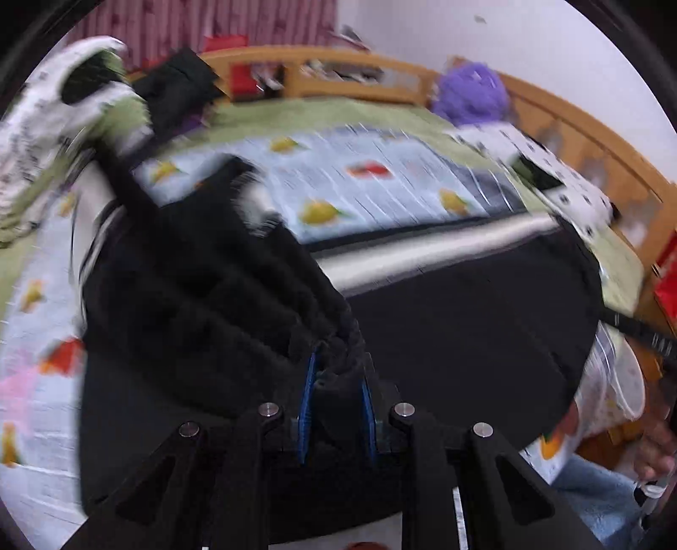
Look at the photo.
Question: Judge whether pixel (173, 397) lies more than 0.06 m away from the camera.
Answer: Yes.

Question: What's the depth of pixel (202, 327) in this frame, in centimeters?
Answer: 15.2 cm.

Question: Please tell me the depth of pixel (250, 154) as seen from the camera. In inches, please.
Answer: 16.7 in.

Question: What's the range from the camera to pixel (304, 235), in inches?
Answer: 11.6 in.

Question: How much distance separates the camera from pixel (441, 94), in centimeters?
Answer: 92.1 cm.

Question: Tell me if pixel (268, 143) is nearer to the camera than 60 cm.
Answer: Yes.

